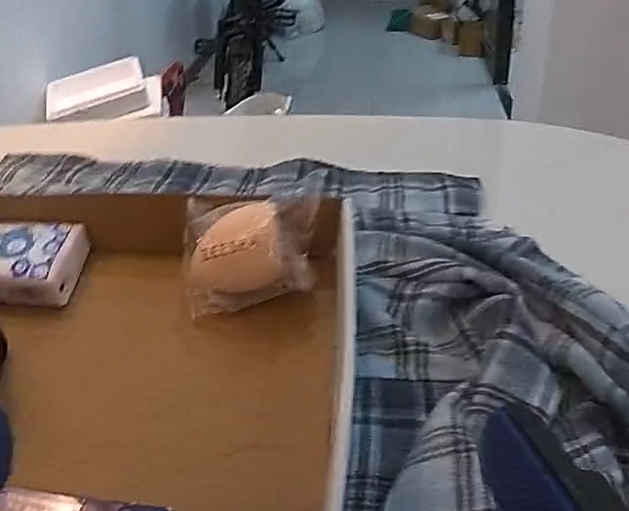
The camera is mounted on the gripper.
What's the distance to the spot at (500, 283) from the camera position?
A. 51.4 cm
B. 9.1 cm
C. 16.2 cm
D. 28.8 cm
D. 28.8 cm

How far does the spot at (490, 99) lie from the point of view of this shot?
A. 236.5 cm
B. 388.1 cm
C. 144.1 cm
A. 236.5 cm

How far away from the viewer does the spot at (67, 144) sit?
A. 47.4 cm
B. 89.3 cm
A. 47.4 cm

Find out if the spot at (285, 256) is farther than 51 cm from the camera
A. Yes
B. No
B. No

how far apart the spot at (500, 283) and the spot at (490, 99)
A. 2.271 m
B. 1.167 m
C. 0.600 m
A. 2.271 m

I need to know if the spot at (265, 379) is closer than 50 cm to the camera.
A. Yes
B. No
A. Yes

